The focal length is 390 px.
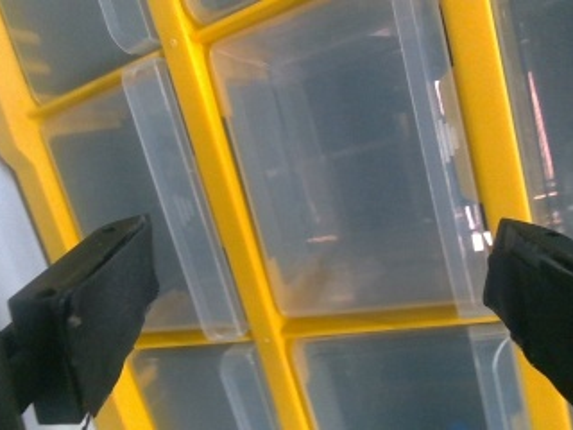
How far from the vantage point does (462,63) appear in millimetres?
114

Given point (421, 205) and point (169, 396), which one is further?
point (169, 396)

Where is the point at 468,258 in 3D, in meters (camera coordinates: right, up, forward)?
(0.058, -0.014, 0.124)

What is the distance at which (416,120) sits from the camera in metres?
0.13

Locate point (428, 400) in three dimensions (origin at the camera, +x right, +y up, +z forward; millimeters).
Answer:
(54, -70, 147)

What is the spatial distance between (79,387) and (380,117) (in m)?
0.11

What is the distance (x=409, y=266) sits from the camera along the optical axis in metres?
0.14

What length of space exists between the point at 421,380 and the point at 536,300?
0.08m

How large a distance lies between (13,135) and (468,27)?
18.7 centimetres

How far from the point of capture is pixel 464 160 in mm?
120

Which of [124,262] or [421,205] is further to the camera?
[421,205]

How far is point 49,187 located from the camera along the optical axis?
0.597ft

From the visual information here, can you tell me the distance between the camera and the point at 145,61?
145 mm

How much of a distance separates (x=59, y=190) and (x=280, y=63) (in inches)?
4.89

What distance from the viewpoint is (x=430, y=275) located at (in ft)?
0.45

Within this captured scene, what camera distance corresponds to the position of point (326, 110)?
13.7 cm

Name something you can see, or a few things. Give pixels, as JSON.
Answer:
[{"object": "clear drawer", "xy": [332, 180]}]

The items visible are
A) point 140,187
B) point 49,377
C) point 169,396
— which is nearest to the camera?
point 49,377
